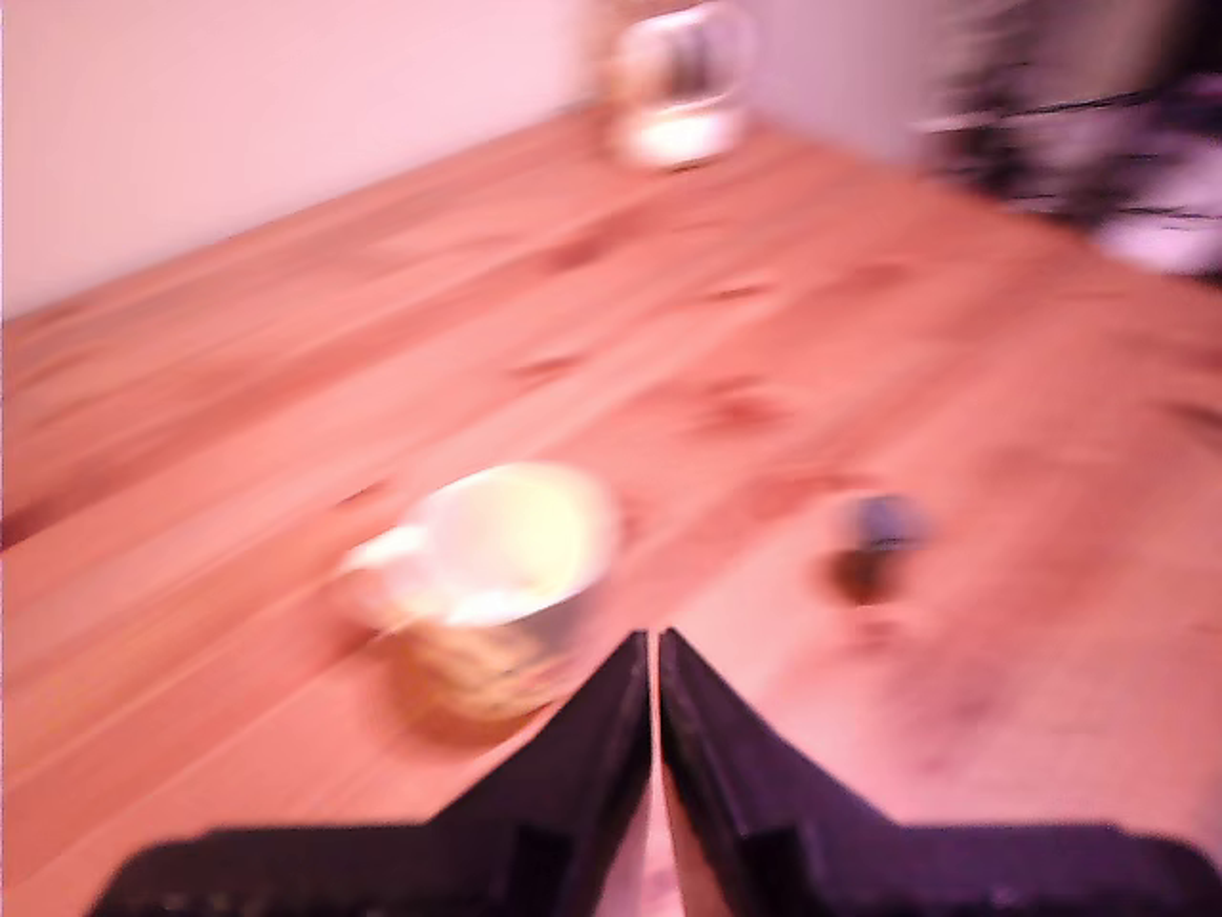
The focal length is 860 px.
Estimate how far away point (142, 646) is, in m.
0.42
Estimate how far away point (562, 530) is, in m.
0.39
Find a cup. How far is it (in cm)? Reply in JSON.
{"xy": [485, 581], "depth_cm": 41.7}
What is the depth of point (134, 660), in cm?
41.6
